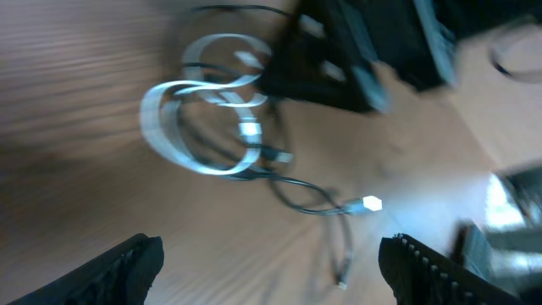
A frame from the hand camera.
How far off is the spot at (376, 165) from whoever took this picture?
44.2cm
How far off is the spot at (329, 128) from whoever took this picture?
41.3cm
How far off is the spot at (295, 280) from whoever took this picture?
28.1cm
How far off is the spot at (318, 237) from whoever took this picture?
31.9cm
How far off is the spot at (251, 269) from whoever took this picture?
26.0cm
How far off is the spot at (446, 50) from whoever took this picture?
11.5cm
